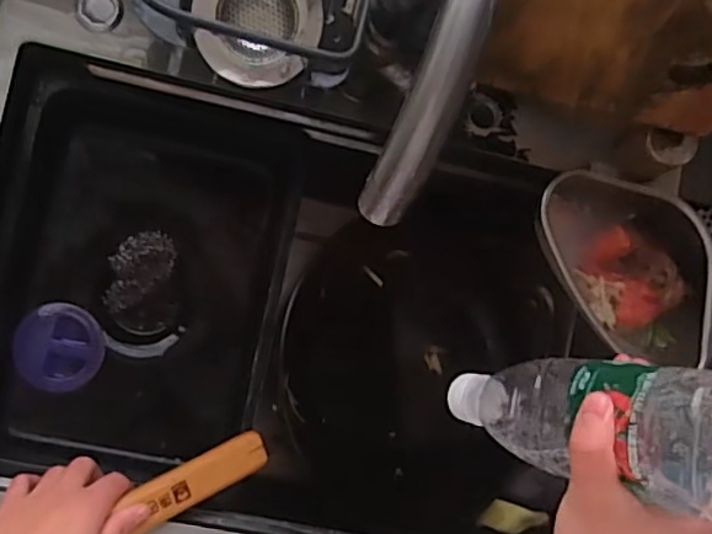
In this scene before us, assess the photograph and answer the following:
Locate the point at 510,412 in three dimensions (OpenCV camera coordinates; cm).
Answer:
(9.5, 9.1, 43.5)

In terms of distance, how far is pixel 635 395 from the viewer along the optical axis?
0.338m

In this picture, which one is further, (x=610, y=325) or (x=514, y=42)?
(x=610, y=325)

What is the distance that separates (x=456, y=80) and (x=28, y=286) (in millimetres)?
494

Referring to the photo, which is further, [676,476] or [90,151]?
[90,151]

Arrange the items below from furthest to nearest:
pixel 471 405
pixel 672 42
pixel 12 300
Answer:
pixel 12 300 → pixel 672 42 → pixel 471 405

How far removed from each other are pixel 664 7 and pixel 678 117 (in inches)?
4.56

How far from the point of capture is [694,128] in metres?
0.596

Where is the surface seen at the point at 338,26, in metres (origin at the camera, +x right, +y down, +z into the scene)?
(-0.014, -0.170, 0.506)

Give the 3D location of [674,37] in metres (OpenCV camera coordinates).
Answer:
(0.220, -0.158, 0.520)

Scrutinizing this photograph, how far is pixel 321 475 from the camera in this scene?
0.690 meters

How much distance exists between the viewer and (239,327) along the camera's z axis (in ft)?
2.171

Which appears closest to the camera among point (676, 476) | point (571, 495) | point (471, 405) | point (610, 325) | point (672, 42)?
point (676, 476)

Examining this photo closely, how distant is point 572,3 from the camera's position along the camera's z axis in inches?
20.27

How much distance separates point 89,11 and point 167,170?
179mm

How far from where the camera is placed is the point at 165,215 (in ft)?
2.325

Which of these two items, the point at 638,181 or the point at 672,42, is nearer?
the point at 672,42

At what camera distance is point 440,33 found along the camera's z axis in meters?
0.278

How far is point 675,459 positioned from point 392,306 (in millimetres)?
482

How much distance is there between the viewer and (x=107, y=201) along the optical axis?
67.6 centimetres

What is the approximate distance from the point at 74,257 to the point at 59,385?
0.128 metres

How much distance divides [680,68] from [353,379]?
409 millimetres

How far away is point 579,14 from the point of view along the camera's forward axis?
0.522 meters
